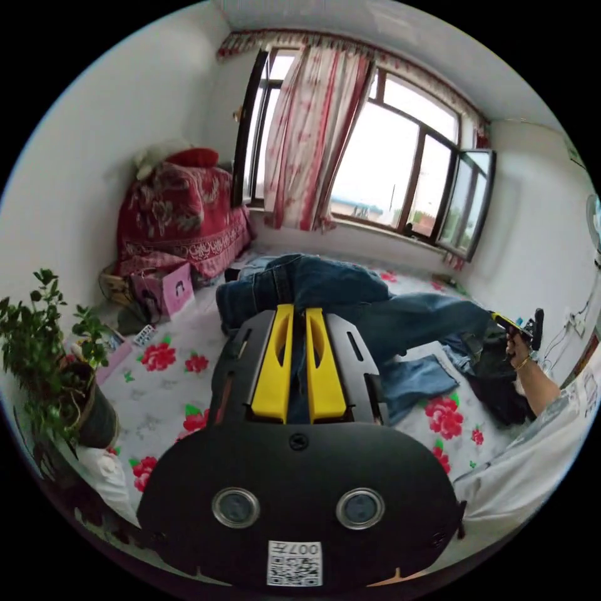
Please report the distance between the lens and the spot at x=185, y=284.
A: 0.44 m B: 0.74 m
Answer: B
Work out how far the spot at x=333, y=255 is from the camera's viewpoint.
A: 1.58 m B: 0.73 m C: 0.34 m
Answer: A
Which is closer: the spot at x=375, y=213, the spot at x=245, y=249?
A: the spot at x=245, y=249 B: the spot at x=375, y=213
Answer: A
Distance of the spot at x=392, y=208 from the lens?
A: 1.11 m B: 0.72 m C: 1.71 m D: 2.64 m
Answer: C
In this picture, how far from the camera is the spot at x=334, y=203?
A: 1.70 m B: 0.99 m
Answer: A
What's the depth to the spot at x=445, y=200?
A: 1.49 m B: 0.99 m
Answer: A
